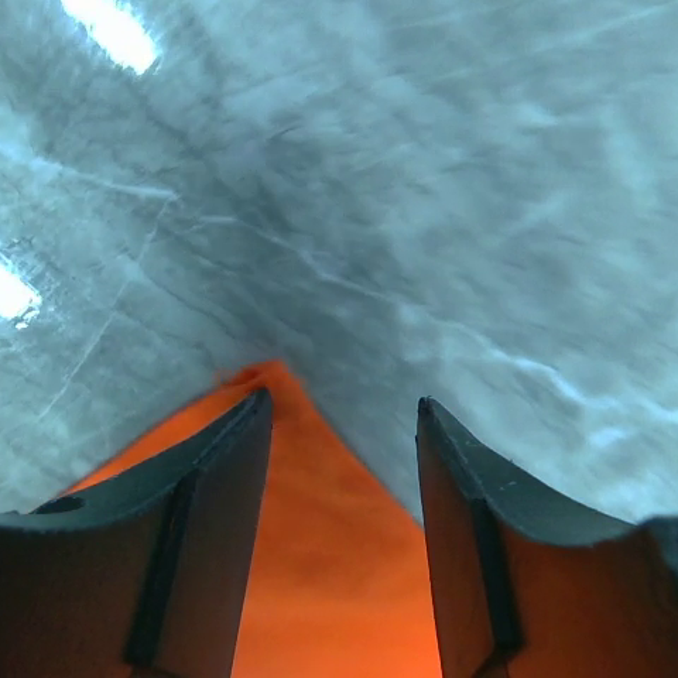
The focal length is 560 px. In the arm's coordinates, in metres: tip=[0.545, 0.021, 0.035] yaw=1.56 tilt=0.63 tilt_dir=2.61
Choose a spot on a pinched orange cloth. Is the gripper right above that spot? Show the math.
Pinched orange cloth: at (336, 603)
Spot straight below the gripper: (325, 382)
Error right in the image ~ 0.002 m
Error up in the image ~ -0.087 m
Image right, in the arm's axes = (cos(yaw), sin(yaw)) = (cos(1.56), sin(1.56)) = (0.011, 1.000)
Image up, in the arm's axes = (-sin(yaw), cos(yaw)) = (-1.000, 0.011)
Move = error right * image right + error up * image up = 0.002 * (0.011, 1.000) + (-0.087) * (-1.000, 0.011) = (0.087, 0.001) m
Target = tip + move = (0.545, 0.021) + (0.087, 0.001) = (0.632, 0.022) m
Distance to move = sqrt(0.087**2 + 0.001**2) = 0.087 m
Lined up (within 0.02 m)? 0.087 >= 0.02, so no
